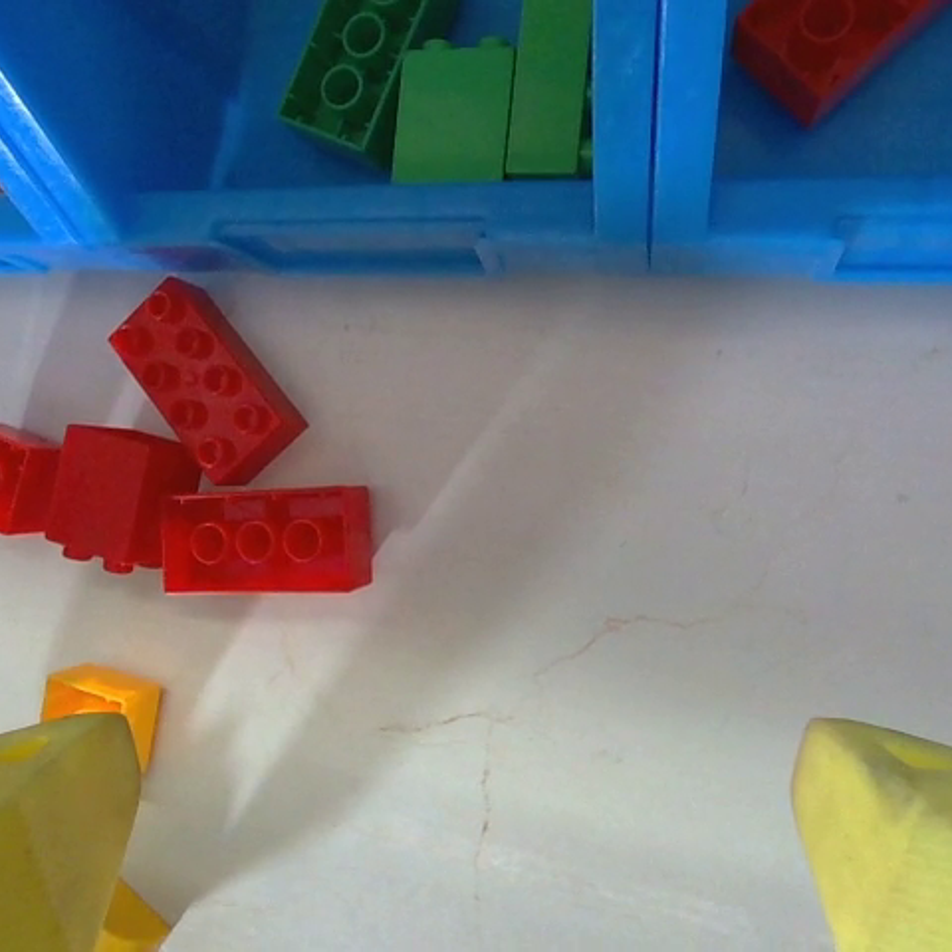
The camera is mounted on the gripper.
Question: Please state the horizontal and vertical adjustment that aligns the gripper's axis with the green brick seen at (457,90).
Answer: 3 mm left and 71 mm up.

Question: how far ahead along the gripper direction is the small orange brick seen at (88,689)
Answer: Roughly 126 mm.

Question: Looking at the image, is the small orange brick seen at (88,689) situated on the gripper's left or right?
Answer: Left.

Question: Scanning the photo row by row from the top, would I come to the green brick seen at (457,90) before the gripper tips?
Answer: Yes.

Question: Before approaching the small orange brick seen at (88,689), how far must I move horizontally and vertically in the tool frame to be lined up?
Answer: 124 mm left and 105 mm down.

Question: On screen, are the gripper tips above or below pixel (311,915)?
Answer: Above.

